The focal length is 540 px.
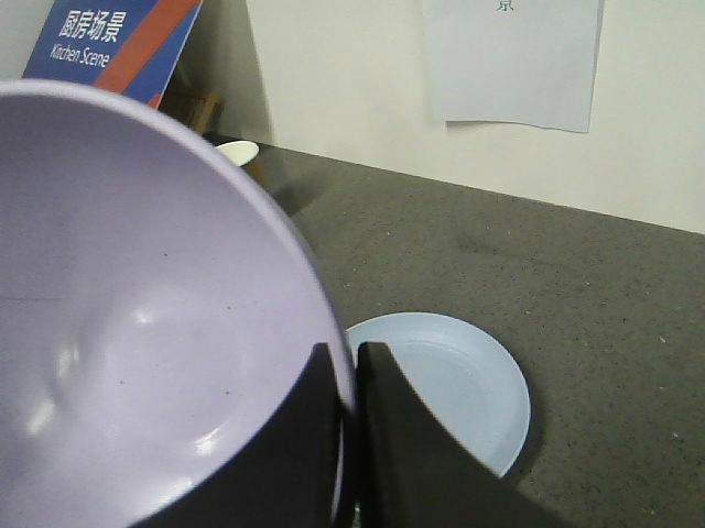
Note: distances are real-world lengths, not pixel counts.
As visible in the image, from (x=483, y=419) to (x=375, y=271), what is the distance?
266 millimetres

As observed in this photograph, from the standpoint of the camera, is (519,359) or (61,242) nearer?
(61,242)

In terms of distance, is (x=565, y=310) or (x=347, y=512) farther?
(x=565, y=310)

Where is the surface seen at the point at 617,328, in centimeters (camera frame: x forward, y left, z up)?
(56.5, -27.1, -7.6)

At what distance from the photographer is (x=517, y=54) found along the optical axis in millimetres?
659

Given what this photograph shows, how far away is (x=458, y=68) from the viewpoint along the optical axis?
713 millimetres

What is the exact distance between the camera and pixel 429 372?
548 mm

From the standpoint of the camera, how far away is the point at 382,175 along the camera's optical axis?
0.915m

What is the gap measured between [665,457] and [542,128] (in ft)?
1.378

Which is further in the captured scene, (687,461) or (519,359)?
(519,359)

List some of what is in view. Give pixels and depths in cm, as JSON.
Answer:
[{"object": "lavender bowl", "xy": [133, 331], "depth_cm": 15.9}, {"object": "plate", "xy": [463, 385], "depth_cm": 52.7}]

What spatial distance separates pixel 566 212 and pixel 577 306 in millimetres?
187

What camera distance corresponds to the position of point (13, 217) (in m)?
0.139

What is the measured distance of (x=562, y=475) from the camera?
1.478 feet

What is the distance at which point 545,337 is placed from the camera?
570 millimetres

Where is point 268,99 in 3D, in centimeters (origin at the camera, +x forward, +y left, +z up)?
(102.0, 16.4, 29.5)

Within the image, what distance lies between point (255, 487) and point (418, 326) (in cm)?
52.5

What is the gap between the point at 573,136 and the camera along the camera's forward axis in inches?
27.07
